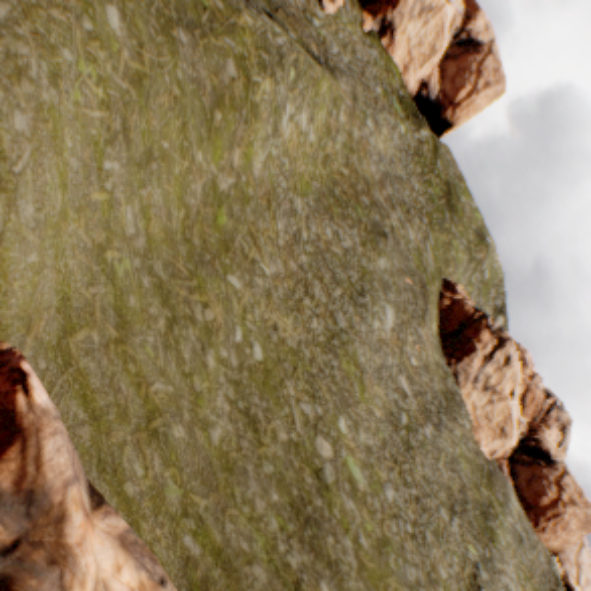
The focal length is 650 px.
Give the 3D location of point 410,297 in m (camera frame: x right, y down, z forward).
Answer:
(8.62, 0.60, 53.94)

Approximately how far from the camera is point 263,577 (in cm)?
2120

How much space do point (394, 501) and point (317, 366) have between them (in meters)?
8.41

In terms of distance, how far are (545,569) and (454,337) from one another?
795 inches

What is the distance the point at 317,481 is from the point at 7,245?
18053 millimetres

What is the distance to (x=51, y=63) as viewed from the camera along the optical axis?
19.7m

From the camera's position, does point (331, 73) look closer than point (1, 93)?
No

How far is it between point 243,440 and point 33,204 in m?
12.6

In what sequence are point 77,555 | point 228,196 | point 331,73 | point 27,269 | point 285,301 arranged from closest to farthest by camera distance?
point 77,555 → point 27,269 → point 228,196 → point 285,301 → point 331,73

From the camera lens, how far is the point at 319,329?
3703cm

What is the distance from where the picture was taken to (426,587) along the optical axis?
105 feet

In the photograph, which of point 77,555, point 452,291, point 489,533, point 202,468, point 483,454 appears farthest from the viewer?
point 452,291

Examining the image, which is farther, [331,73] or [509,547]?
[331,73]

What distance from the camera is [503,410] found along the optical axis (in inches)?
2364

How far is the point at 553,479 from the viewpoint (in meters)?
59.6

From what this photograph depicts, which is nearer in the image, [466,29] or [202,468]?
[202,468]

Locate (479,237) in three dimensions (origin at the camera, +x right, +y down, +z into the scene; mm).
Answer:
(19942, -5733, 80555)

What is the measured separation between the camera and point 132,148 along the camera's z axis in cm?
2442

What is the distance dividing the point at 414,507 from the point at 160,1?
28339 mm

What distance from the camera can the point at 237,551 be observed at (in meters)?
20.8

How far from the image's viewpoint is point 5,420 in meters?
11.2

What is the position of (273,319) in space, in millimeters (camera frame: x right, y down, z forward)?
(-1217, 1367, 33097)

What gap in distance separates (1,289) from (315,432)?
18895mm
